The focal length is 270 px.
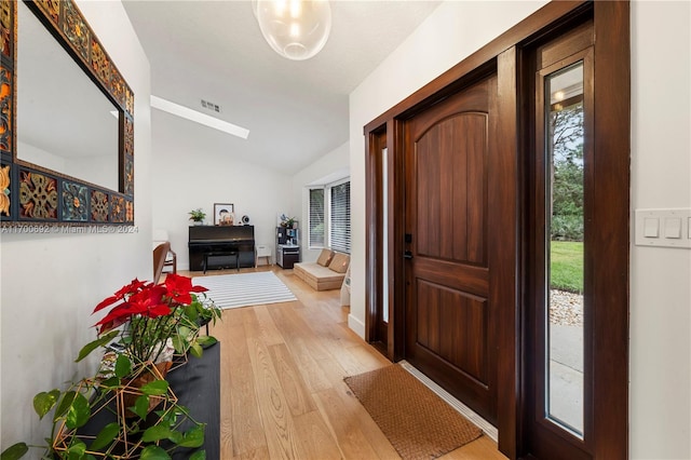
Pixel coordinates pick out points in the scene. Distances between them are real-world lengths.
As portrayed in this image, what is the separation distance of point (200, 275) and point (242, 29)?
16.7ft

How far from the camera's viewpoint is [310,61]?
242 centimetres

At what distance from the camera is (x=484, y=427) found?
151 centimetres

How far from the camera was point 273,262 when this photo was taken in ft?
24.5

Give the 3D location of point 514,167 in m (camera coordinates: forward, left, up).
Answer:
(1.32, -0.81, 0.30)

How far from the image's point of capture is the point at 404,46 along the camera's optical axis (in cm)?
205

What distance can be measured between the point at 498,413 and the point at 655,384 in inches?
27.7

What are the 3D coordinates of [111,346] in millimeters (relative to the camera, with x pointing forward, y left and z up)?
(1022, 872, -433)

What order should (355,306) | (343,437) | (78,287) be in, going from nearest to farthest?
1. (78,287)
2. (343,437)
3. (355,306)

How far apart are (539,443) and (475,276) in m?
0.82

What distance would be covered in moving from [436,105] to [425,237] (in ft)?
3.02

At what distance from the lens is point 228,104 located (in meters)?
3.80

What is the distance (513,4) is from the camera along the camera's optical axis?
4.25ft

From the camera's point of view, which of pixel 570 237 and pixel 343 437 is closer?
pixel 570 237

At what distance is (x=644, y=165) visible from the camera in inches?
35.8

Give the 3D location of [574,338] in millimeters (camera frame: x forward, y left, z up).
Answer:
(1204, -1008, -477)

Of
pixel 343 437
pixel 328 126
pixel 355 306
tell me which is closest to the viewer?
pixel 343 437

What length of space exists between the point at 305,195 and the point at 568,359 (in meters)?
6.22

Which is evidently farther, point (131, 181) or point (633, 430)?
point (131, 181)

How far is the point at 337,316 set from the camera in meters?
3.29

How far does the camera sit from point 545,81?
1282 millimetres

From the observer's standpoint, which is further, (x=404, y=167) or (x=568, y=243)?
(x=404, y=167)

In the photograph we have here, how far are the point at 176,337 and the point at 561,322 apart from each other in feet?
5.27
